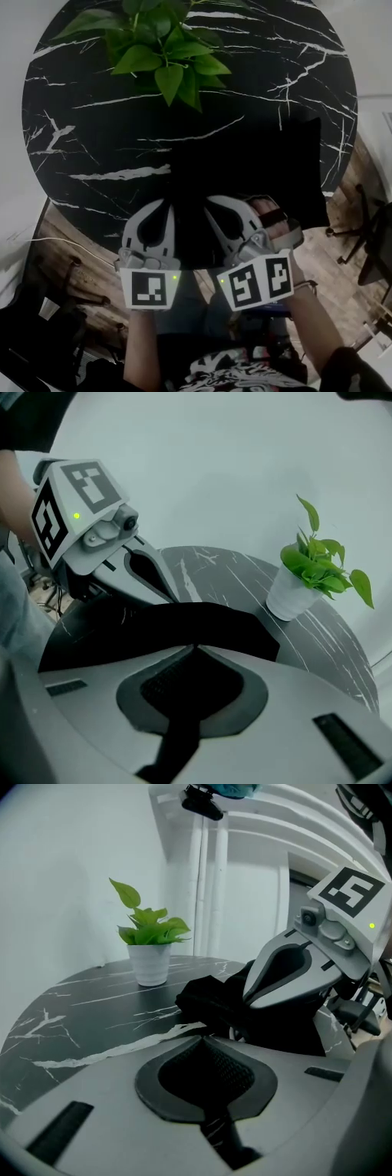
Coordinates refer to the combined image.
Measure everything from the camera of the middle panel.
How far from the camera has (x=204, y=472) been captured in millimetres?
411

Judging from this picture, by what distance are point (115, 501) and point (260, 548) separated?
1.829 feet

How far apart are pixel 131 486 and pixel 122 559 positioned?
56.1 centimetres

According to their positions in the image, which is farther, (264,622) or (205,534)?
(205,534)

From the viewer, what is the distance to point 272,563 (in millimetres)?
512

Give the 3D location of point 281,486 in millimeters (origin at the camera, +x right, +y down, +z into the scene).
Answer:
(335, -397, 341)

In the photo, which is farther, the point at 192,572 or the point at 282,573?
the point at 192,572

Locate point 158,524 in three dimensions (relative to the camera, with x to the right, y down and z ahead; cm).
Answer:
(-19.6, -33.2, 58.8)

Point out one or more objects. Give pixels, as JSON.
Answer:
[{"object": "black fabric", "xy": [164, 624]}]

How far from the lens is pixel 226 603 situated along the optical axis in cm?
23.7

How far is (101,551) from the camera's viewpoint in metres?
0.101

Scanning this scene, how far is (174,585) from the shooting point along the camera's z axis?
16.9 centimetres

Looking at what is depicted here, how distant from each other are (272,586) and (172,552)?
0.289 m

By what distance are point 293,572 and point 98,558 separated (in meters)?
0.270

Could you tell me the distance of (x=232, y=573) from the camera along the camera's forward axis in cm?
34.3

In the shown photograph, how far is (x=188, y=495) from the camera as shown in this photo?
48.6cm

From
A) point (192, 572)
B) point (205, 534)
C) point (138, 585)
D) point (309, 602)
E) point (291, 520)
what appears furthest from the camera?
point (205, 534)

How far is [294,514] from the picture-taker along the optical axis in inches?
14.72
